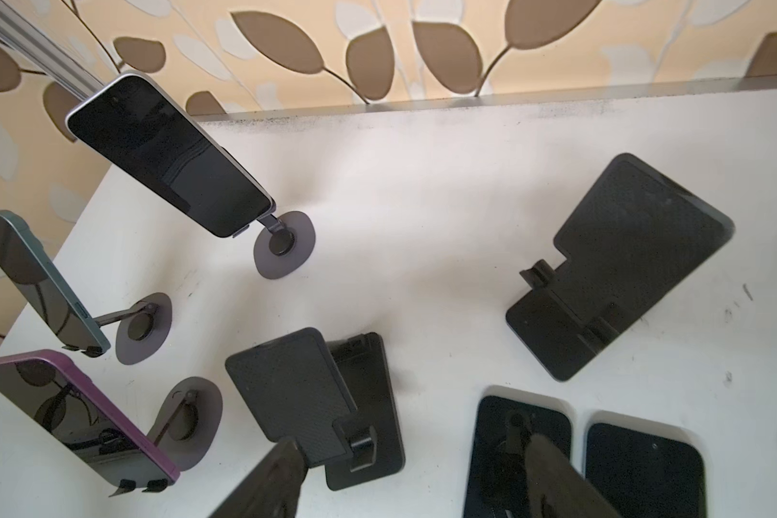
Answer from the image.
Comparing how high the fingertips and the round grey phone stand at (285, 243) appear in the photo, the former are lower.
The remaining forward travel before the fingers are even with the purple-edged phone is 4.3 inches.
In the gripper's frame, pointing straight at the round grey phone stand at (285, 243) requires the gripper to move down.
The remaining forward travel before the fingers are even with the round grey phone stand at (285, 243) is 11.8 inches.
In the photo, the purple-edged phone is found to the left of the gripper.
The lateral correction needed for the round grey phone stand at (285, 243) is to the left.
